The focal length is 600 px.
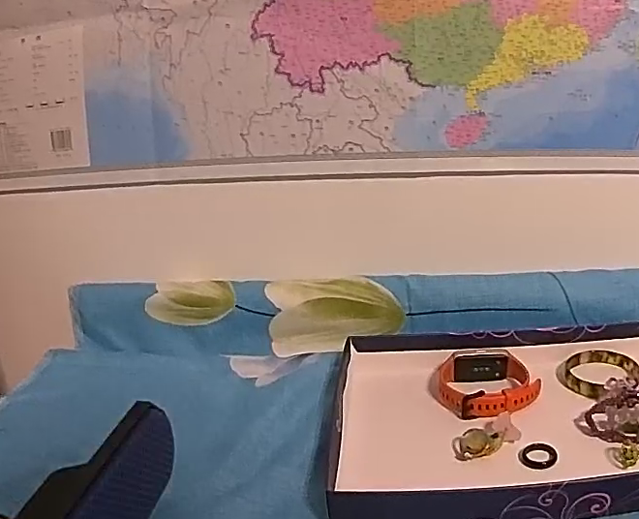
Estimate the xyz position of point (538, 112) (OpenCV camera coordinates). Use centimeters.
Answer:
(18.8, -12.7, 47.9)

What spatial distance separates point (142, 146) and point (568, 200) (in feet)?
1.300

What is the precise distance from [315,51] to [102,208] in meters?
0.257

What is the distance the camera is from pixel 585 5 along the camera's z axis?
44.2 centimetres

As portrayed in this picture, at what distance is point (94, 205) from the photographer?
1.846ft

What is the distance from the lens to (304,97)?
50.4cm

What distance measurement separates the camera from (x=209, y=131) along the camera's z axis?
52.5cm

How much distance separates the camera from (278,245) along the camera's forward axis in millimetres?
547

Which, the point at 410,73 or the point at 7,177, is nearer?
the point at 410,73

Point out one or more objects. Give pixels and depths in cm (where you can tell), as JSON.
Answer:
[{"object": "green-brown bangle", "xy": [601, 372]}, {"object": "bead bracelet", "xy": [621, 417]}, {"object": "dark blue tray", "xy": [502, 507], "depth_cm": 27.6}, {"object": "orange watch", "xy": [488, 383]}, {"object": "black ring", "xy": [538, 456]}]

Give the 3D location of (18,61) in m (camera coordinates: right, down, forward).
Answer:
(-0.314, -0.194, 0.530)

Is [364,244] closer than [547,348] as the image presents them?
No

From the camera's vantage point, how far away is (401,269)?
537 millimetres

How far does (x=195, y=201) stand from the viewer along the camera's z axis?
546 millimetres

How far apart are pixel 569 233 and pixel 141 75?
1.381 feet

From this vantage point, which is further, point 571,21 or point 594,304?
point 594,304

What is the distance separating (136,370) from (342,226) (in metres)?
0.221

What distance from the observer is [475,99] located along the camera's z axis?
484mm
